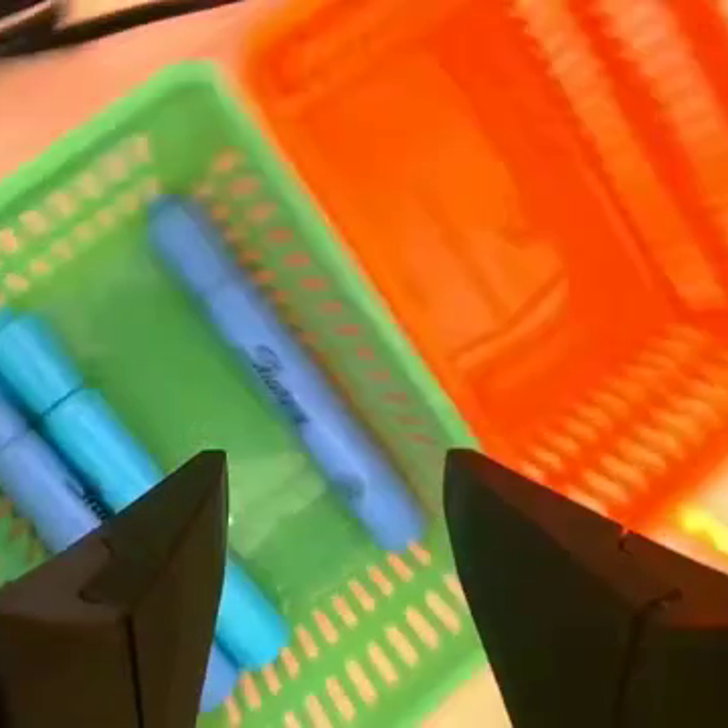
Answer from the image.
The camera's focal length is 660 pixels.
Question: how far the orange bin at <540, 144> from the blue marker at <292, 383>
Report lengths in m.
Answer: 0.114 m

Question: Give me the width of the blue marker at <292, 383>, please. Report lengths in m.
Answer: 0.016 m

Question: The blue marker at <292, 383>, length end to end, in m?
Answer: 0.118 m

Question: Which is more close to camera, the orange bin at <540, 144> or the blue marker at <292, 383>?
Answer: The blue marker

